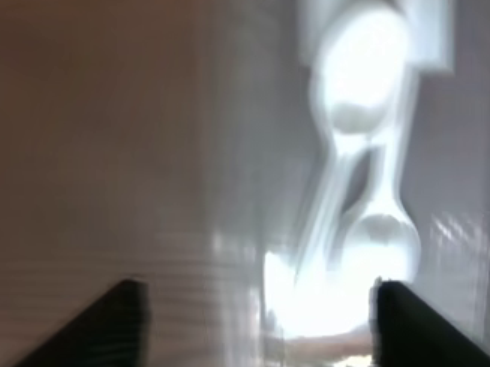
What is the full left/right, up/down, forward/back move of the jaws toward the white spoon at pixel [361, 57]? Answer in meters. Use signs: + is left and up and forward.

-0.050, +0.006, +0.143

